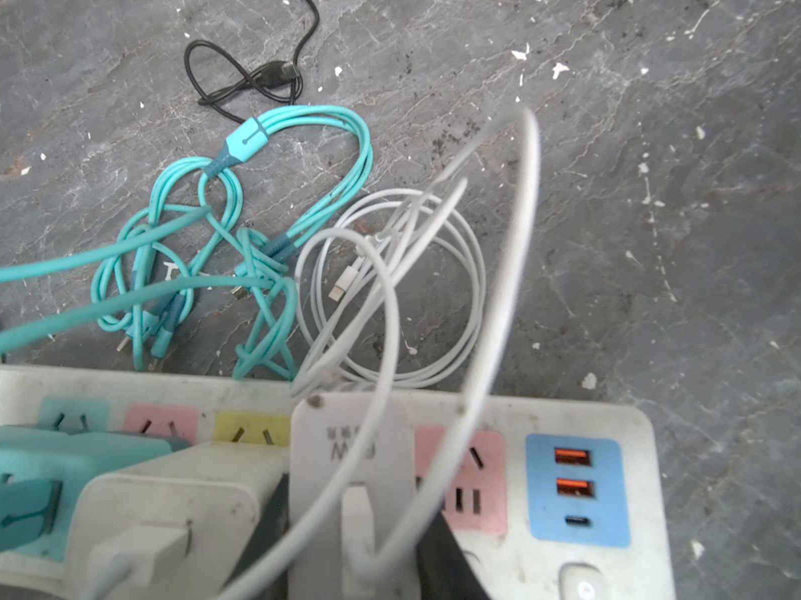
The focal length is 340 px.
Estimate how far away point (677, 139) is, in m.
0.182
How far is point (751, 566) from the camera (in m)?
0.137
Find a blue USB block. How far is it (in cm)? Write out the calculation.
Pixel: (575, 513)
Edge pixels: (528, 493), (624, 488)
Span in pixels = sqrt((624 - 528)**2 + (493 - 488)**2) = 96 px
Real span ~ 3.3 cm
Distance from the camera = focal length * real span / span in pixels = 340 * 3.3 / 96 = 11.7 cm
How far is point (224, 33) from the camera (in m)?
0.232
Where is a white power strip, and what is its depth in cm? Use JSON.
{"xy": [535, 555], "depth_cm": 11.4}
